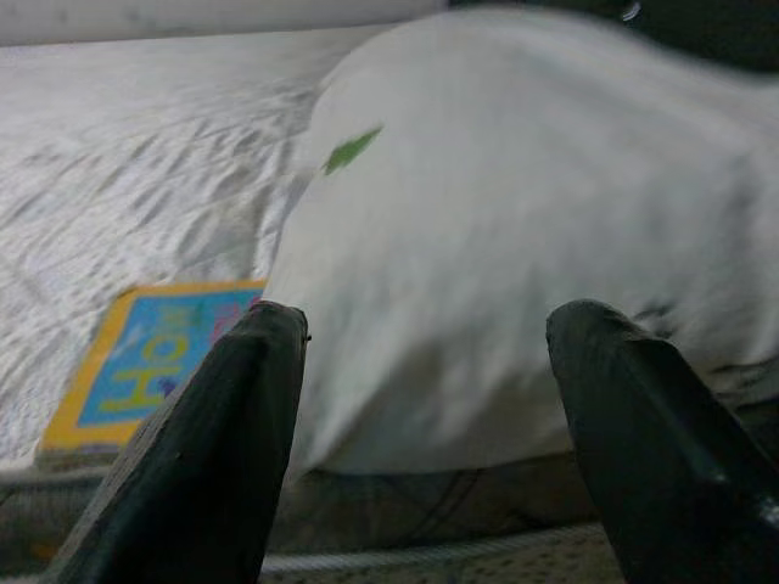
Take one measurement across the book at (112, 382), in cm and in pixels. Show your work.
Real span ≈ 17.5 cm
Opposite edges: (49, 456), (199, 284)
Apparent span = √((199 - 49)² + (456 - 284)²) = 228 px
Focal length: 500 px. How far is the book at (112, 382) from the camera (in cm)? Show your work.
Distance from the camera = focal length · real span / apparent span = 500 · 17.5 / 228 = 38.4 cm
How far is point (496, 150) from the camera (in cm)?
25.6
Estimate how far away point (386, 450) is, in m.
0.244
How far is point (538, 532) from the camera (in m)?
0.312
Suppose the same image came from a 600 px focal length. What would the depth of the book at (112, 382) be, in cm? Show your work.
Distance from the camera = focal length · real span / apparent span = 600 · 17.5 / 228 = 46.1 cm
